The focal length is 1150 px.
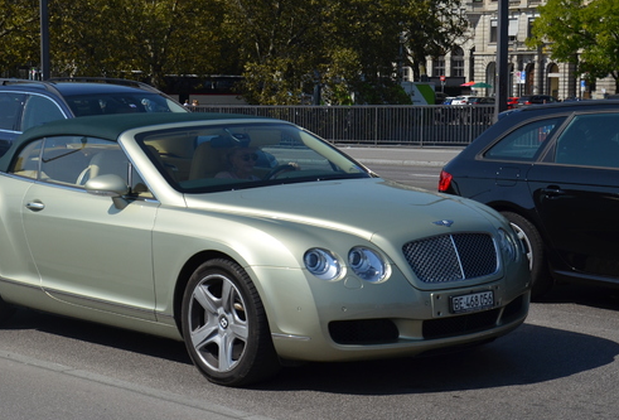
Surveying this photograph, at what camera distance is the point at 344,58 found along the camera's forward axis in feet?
134

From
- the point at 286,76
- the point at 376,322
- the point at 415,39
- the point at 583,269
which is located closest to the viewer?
the point at 376,322

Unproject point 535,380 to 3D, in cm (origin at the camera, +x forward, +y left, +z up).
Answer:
(614, -120, -91)

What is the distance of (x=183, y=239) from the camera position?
6.13 m

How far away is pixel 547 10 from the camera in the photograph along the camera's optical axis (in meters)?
68.4

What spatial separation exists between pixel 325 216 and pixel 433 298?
0.69 metres

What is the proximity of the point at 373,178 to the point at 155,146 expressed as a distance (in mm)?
1366

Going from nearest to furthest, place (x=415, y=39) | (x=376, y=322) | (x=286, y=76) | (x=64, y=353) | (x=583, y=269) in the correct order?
(x=376, y=322) → (x=64, y=353) → (x=583, y=269) → (x=286, y=76) → (x=415, y=39)

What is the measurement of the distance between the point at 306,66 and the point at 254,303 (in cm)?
3752

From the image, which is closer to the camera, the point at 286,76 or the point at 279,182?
the point at 279,182

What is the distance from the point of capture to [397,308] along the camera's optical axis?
18.6 feet

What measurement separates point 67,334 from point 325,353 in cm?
247

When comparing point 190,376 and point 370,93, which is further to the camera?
point 370,93

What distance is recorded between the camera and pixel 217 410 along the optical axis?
18.2ft

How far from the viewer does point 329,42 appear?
43294 mm

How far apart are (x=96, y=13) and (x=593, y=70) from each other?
33036mm

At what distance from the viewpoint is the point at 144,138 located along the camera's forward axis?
268 inches

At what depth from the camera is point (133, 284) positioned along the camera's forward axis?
6.44 metres

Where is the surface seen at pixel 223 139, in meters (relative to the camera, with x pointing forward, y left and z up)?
(6.82, 0.51, 0.42)

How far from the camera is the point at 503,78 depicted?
21.7 meters

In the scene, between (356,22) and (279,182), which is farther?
(356,22)

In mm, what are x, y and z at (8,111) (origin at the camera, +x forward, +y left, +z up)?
(14028, 3714, 1212)

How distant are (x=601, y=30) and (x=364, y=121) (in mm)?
36379
